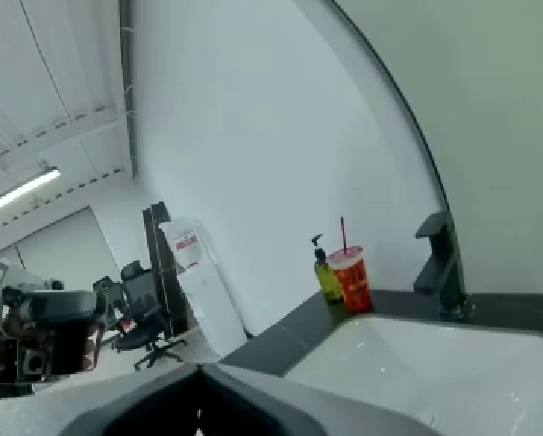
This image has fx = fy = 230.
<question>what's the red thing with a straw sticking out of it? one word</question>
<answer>Cup</answer>
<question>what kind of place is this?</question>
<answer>It's an indoor room with white walls, a washbasin on a dark countertop, and office chairs in the background.</answer>
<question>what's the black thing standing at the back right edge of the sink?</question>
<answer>It's a black faucet.</answer>
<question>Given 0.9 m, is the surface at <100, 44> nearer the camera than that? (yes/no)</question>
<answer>no</answer>
